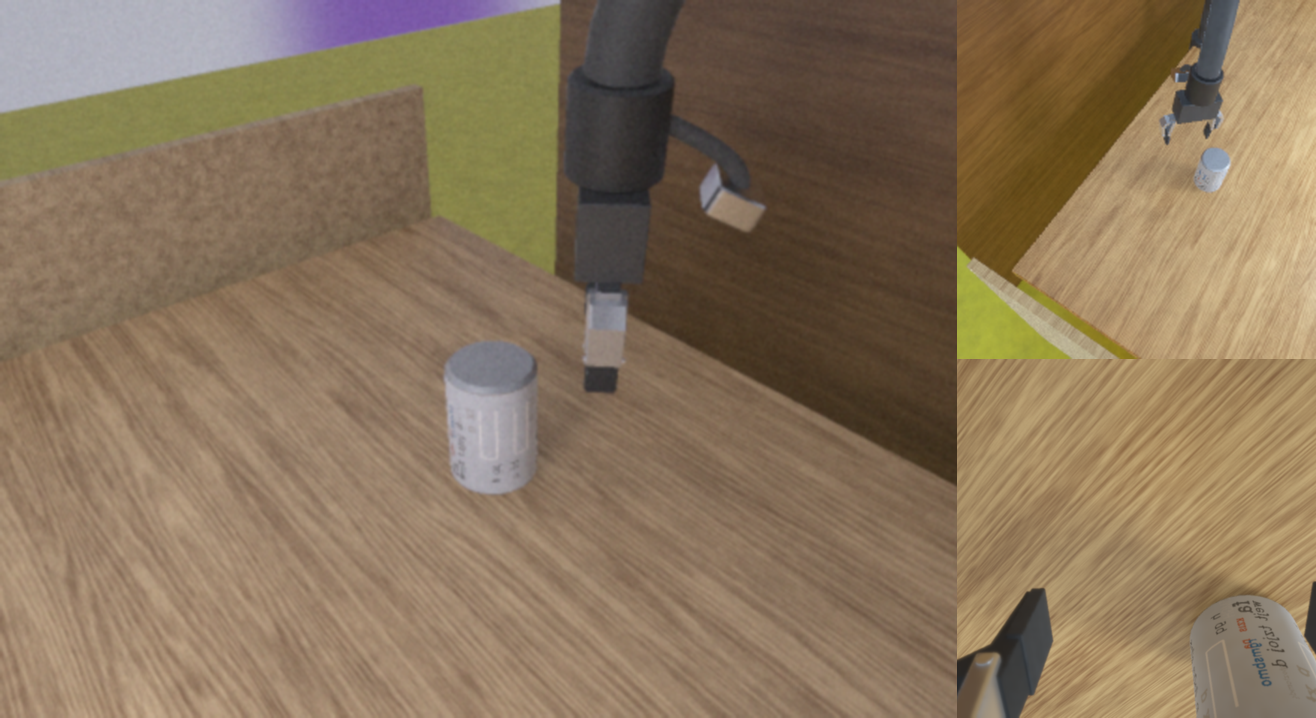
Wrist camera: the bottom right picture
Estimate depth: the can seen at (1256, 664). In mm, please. 187mm
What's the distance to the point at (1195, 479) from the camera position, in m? 0.220m
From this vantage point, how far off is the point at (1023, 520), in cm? 23.9cm
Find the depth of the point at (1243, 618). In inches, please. 8.7in
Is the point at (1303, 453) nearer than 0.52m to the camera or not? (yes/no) yes
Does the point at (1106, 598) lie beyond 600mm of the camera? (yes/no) no
